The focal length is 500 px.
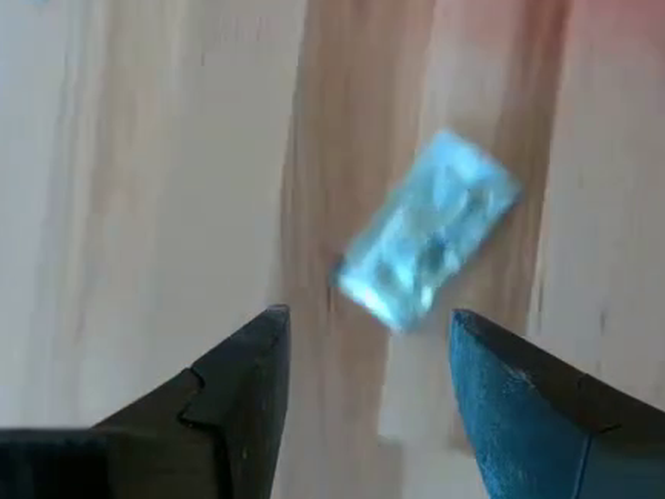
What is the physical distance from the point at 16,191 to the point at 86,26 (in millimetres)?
66

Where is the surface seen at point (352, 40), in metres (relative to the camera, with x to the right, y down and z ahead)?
(0.007, -0.072, 0.172)

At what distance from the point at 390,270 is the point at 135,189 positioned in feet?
0.314

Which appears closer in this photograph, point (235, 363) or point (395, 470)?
point (235, 363)

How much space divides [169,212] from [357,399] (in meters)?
0.093

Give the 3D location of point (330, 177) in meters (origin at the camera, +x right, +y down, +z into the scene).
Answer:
(0.000, -0.025, 0.172)

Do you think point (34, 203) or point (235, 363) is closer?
point (235, 363)

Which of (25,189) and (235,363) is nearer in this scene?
(235,363)

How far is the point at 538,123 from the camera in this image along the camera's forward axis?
0.164 meters

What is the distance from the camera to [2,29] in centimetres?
18.6

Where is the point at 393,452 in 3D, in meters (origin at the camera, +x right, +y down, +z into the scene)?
(0.021, 0.068, 0.167)

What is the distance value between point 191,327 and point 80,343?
1.67 inches

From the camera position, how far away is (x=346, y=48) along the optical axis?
17.2cm

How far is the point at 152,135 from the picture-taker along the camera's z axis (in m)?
0.179

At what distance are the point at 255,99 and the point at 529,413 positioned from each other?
0.459 feet

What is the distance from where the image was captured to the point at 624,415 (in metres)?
0.063

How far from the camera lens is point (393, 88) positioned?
0.170 meters

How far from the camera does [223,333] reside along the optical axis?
0.175m

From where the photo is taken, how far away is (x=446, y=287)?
0.546 feet

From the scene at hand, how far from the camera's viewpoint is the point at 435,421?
16.6 centimetres

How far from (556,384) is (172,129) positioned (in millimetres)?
153
